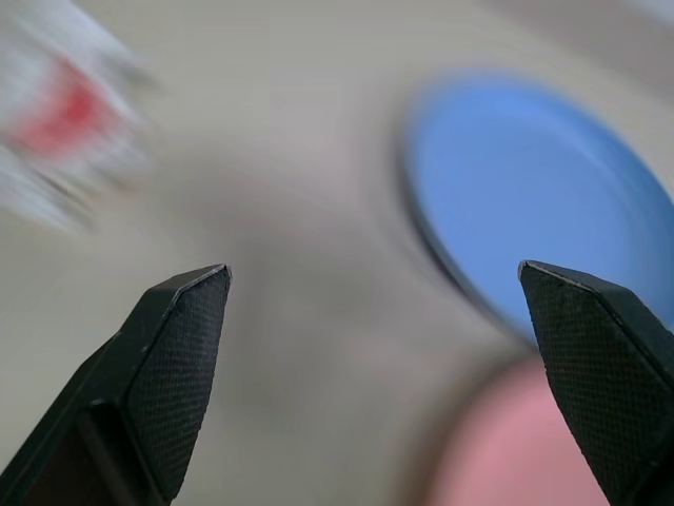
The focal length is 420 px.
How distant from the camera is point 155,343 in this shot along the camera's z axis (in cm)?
6.5

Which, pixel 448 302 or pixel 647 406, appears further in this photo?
pixel 448 302

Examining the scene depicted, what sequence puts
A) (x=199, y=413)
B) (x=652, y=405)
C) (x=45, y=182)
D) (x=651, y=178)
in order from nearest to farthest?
(x=652, y=405) → (x=199, y=413) → (x=45, y=182) → (x=651, y=178)

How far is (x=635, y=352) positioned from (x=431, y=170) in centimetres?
19.2

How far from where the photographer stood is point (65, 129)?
0.20 metres

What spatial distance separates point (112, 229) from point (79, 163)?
3.9 cm

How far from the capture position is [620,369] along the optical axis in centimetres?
6.6

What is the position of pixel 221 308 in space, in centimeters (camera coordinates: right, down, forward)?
(-2.6, 1.3, 9.7)

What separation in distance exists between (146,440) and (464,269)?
0.18m

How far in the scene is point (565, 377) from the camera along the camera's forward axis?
82 mm

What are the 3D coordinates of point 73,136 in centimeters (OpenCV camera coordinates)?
(-12.3, -5.5, 19.5)

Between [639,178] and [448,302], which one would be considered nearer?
[448,302]

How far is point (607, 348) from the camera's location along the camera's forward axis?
7.0 cm

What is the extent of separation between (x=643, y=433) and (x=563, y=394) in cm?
2.1

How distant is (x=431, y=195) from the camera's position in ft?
0.76

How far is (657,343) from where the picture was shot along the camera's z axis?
0.06m

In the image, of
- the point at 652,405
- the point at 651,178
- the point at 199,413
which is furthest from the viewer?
the point at 651,178

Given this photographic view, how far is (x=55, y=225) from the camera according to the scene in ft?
0.57

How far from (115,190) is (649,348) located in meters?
0.20

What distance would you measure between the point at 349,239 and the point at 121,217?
108mm

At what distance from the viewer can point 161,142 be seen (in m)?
0.21

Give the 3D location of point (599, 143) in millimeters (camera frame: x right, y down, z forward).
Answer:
(202, -83, 313)

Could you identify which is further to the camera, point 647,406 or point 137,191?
point 137,191
